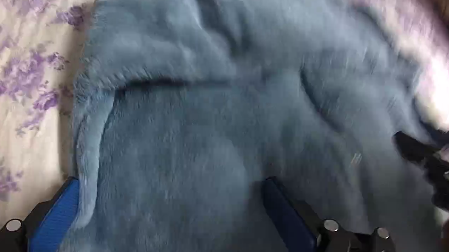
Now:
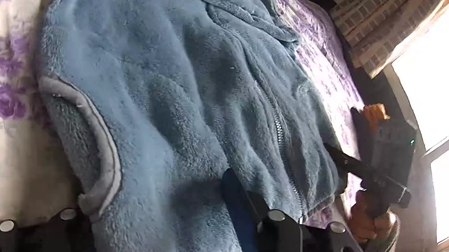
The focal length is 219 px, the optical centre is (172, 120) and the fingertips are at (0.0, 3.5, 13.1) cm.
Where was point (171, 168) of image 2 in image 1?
out of view
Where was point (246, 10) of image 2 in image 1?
[356, 53]
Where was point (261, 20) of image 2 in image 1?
[377, 66]
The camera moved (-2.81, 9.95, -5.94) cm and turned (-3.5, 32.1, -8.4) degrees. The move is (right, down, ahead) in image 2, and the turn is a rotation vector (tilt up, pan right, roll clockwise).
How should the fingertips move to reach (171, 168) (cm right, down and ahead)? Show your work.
Match in image 1: out of view, so can't triangulate
Depth by eye ~ 10.3 cm
Right of the camera = (x - centre x) * depth / focal length = (171 - 172) * 10.3 / 219 = 0.0 cm
Down from the camera = (y - centre y) * depth / focal length = (168 - 120) * 10.3 / 219 = 2.3 cm
Offset = (right, down, depth) - fingertips = (0.0, 2.3, 10.3) - (0.0, 3.5, 13.1) = (0.0, -1.2, -2.8) cm
Would closing now pinch that exact spot? no
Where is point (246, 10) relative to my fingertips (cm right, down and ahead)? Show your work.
Match in image 1: (356, 53)
Lens distortion: too large to triangulate
Depth by eye ~ 24.8 cm
Right of the camera ~ 9.6 cm
Down from the camera ~ -14.4 cm
Offset = (right, down, depth) - fingertips = (9.6, -14.4, 24.8) - (0.0, 3.5, 13.1) = (9.6, -17.9, 11.7) cm
Would closing now pinch that exact spot? no
